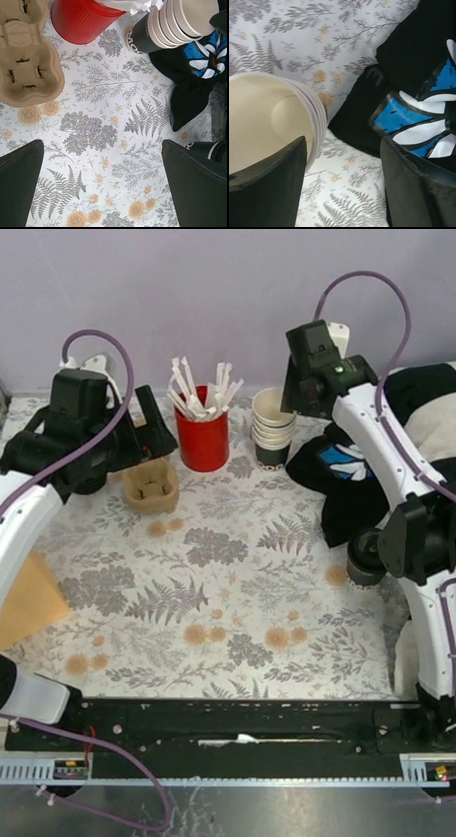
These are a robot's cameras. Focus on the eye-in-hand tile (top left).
<question>Depth ordering question: the red cup located at x=80, y=19 in front of the takeout cup located at x=219, y=153 relative to the camera? (Y/N)</question>
<answer>Y</answer>
<question>Need depth of the spot at x=90, y=40 from the camera. Use centimetres.</question>
<answer>41.0</answer>
<question>Can you estimate how far the takeout cup located at x=219, y=153 is from the spot at x=51, y=33? Use centimetres.</question>
<answer>42.7</answer>
